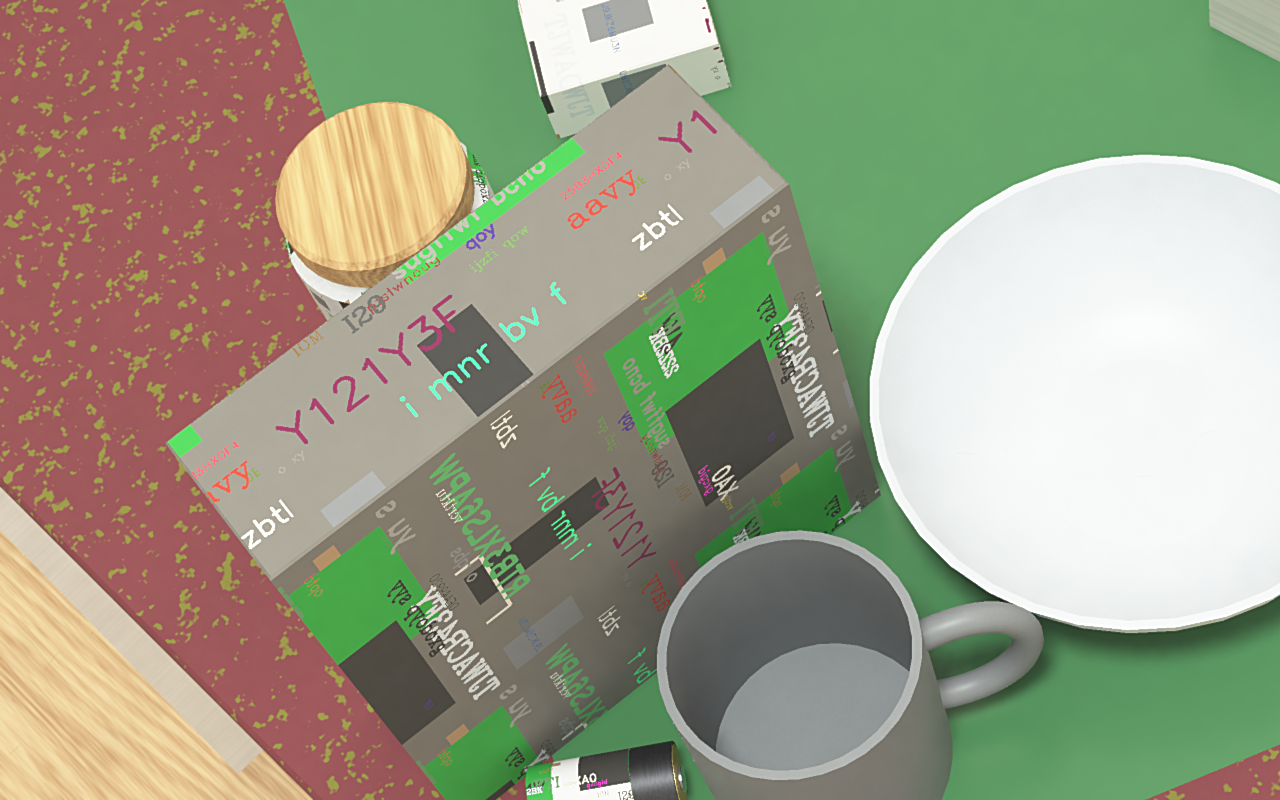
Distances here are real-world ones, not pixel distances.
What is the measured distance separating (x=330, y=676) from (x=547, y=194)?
25.0 cm

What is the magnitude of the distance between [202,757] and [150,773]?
4.1cm

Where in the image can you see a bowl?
(1096, 394)

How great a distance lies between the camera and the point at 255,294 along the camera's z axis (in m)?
1.039

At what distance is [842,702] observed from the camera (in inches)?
35.67

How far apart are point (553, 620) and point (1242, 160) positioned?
0.316m

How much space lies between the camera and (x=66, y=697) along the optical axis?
2049 mm

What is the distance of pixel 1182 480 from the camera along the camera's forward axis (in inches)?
36.15

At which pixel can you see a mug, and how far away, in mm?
(822, 673), 912 mm

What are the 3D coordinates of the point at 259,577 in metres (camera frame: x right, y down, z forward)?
(-0.139, 0.065, 0.980)

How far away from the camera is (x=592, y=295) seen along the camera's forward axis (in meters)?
0.761

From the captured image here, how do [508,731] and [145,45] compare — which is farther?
[145,45]

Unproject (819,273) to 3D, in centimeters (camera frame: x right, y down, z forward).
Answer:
(6.6, -4.7, 99.1)

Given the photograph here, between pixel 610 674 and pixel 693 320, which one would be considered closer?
pixel 693 320

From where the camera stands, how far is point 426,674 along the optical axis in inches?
32.67

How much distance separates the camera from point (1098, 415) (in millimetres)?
936

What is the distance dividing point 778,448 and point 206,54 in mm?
355

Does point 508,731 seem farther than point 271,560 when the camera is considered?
Yes

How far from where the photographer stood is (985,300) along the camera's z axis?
3.083ft
